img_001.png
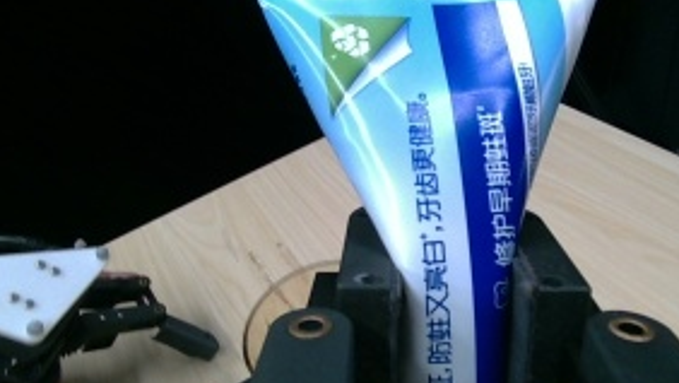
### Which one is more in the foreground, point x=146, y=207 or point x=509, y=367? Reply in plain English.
Comparing point x=146, y=207 with point x=509, y=367, the nearer to the camera is point x=509, y=367.

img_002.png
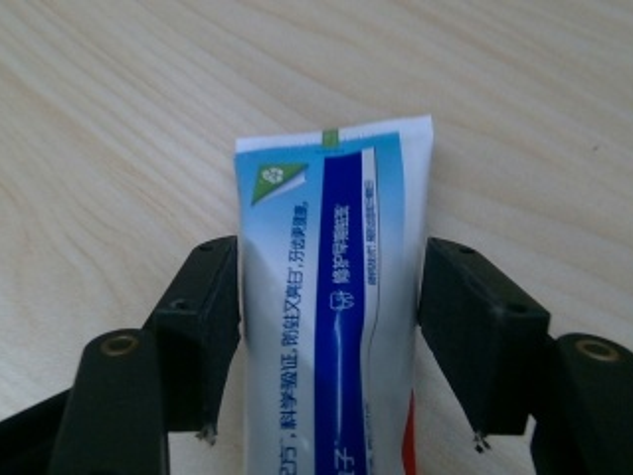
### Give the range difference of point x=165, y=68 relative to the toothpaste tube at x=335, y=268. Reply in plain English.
Seen from the camera, point x=165, y=68 lies further off than the toothpaste tube at x=335, y=268 by about 6.2 cm.

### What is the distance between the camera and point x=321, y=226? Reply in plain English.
The depth of point x=321, y=226 is 9.2 cm.

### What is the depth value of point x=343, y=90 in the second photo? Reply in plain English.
Point x=343, y=90 in the second photo is at a depth of 15.2 cm.

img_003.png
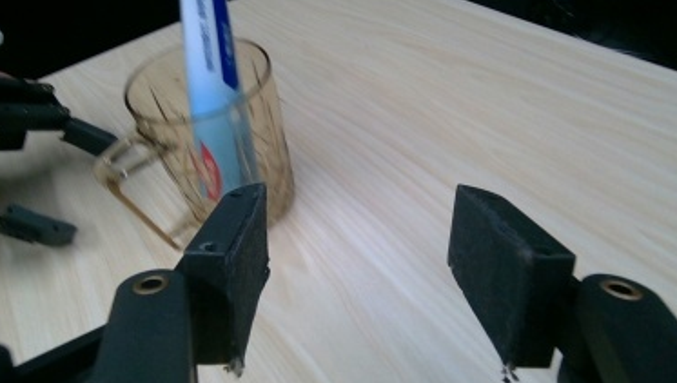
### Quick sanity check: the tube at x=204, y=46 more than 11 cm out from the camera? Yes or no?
Yes

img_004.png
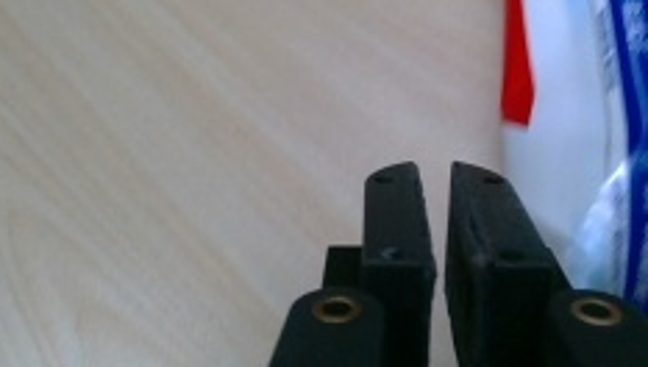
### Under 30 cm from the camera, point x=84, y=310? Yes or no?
Yes

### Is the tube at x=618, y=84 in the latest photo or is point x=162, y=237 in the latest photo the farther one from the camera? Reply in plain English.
Of the tube at x=618, y=84 in the latest photo and point x=162, y=237 in the latest photo, the more distant from the viewpoint is point x=162, y=237 in the latest photo.

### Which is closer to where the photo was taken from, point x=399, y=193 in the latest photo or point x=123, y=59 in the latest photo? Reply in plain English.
Checking point x=399, y=193 in the latest photo against point x=123, y=59 in the latest photo, the one with less depth is point x=399, y=193 in the latest photo.

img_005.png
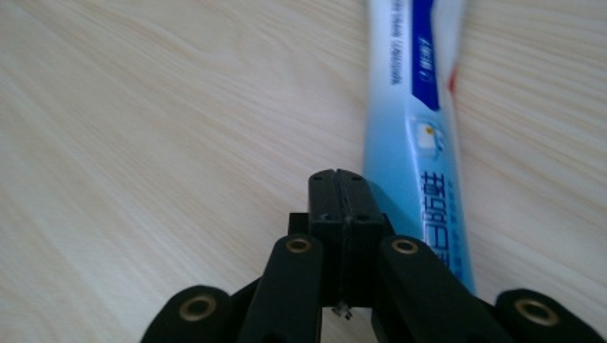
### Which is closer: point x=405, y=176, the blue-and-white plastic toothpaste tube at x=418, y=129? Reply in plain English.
The nearer to the camera, of point x=405, y=176 and the blue-and-white plastic toothpaste tube at x=418, y=129, is point x=405, y=176.

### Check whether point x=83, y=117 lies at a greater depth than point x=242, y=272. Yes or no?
Yes

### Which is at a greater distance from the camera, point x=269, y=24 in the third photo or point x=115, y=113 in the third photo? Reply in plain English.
Looking at point x=269, y=24 in the third photo and point x=115, y=113 in the third photo, the one further back is point x=269, y=24 in the third photo.

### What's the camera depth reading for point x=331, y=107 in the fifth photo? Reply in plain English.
The camera is separated from point x=331, y=107 in the fifth photo by 15.3 cm.

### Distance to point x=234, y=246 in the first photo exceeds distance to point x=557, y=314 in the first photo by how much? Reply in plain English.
Along the optical axis, point x=234, y=246 in the first photo is offset behind point x=557, y=314 in the first photo by 38.6 cm.

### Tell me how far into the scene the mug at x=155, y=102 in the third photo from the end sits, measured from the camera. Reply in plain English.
By my estimate, the mug at x=155, y=102 in the third photo from the end is 21.8 cm from the camera.

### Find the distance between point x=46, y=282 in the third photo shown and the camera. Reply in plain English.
Looking through the camera, point x=46, y=282 in the third photo shown is about 24.4 cm away.

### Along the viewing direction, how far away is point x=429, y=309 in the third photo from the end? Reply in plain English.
Relative to the camera, point x=429, y=309 in the third photo from the end sits at a depth of 21.9 cm.

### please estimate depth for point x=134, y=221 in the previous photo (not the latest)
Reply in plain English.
The distance from the camera to point x=134, y=221 in the previous photo (not the latest) is 18.1 cm.

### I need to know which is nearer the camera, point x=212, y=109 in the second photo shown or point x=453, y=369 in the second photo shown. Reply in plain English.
Depth-wise, of point x=212, y=109 in the second photo shown and point x=453, y=369 in the second photo shown, the nearer is point x=453, y=369 in the second photo shown.

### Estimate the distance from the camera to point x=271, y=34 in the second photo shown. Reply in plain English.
From the lens, point x=271, y=34 in the second photo shown is about 15.9 cm away.

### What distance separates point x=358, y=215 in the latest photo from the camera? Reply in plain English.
The photo places point x=358, y=215 in the latest photo at a depth of 7.7 cm.

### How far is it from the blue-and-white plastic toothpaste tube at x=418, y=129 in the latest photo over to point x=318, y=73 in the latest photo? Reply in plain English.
A straight line from the blue-and-white plastic toothpaste tube at x=418, y=129 in the latest photo to point x=318, y=73 in the latest photo would be 6.6 cm long.

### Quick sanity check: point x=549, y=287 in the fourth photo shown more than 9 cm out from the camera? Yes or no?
No

